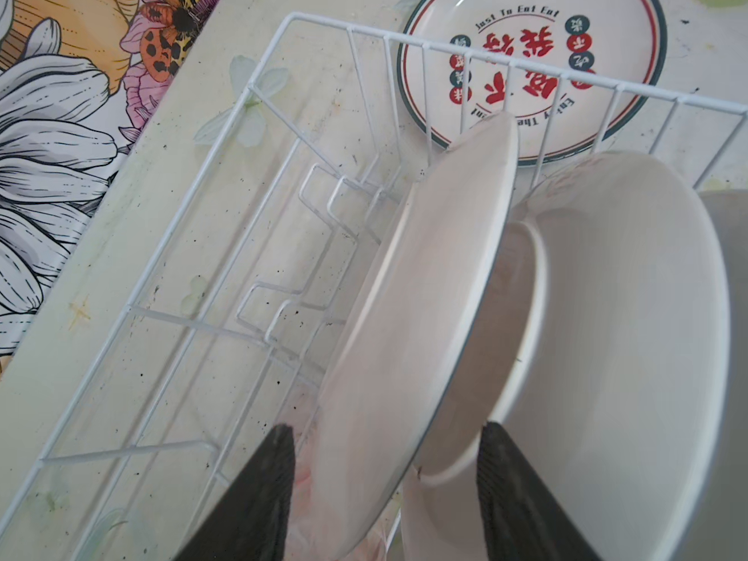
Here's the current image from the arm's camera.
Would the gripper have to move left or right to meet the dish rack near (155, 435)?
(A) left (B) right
A
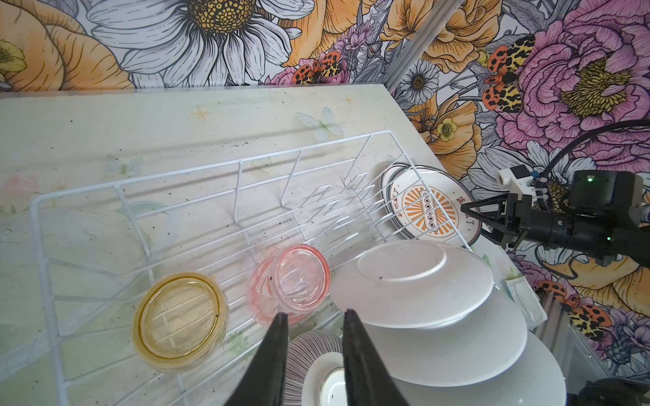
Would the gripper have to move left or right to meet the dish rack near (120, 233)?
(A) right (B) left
B
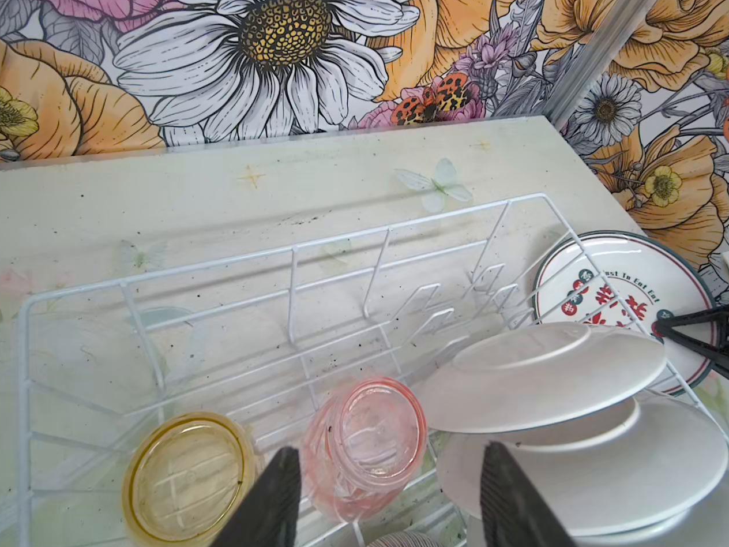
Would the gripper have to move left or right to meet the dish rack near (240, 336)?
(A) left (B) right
A
